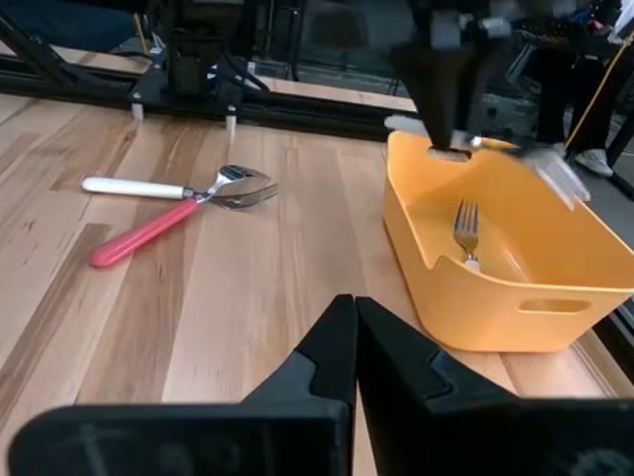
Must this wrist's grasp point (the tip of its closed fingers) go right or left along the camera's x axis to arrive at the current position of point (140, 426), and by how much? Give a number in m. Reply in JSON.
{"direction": "left", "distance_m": 0.025}

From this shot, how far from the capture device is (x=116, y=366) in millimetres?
248

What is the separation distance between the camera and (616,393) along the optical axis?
294 mm

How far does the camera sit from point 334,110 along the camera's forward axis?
1.901 feet

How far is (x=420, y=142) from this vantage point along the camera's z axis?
15.78 inches

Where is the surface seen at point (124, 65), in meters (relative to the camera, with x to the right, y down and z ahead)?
(-0.275, -0.247, 0.611)

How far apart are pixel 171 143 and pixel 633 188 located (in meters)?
3.12

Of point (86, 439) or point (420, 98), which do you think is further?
point (420, 98)

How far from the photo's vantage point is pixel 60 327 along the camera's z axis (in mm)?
262

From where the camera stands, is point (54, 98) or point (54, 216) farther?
point (54, 98)

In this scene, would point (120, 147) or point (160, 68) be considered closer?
point (120, 147)

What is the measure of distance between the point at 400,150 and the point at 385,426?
34.9cm

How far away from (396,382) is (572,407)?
0.112ft

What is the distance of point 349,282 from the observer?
0.34m

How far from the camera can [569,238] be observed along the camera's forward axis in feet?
1.11

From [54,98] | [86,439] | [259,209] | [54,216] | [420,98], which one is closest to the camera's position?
[86,439]

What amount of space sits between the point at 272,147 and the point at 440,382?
45.9 centimetres

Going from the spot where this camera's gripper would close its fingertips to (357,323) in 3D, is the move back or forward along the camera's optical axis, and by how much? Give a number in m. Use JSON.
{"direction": "back", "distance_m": 0.022}

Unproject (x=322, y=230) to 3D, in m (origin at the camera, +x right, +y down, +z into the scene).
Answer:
(0.005, -0.007, 0.387)

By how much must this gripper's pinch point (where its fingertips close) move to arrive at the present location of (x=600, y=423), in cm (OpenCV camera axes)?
(1.3, -0.4, -7.4)

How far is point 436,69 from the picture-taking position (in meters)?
0.26

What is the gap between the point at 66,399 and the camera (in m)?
0.23

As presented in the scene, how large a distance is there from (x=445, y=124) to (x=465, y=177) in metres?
0.15

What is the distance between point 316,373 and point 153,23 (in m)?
0.49

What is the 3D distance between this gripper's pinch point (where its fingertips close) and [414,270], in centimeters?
21.9

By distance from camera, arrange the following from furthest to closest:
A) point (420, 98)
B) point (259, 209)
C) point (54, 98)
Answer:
point (54, 98), point (259, 209), point (420, 98)

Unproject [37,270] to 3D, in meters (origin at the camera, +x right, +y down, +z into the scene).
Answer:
(-0.193, 0.022, 0.293)
